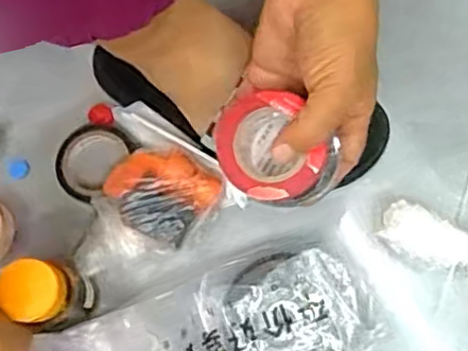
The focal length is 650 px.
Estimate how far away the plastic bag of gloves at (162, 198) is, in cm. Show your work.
Endpoints: (115, 164), (201, 218)
Physical size ≈ 7.9 cm
Apparent size = √((201 - 115)² + (218 - 164)²) = 102 px
Depth = focal length · physical size / apparent size = 650 · 7.9 / 102 = 50.3 cm
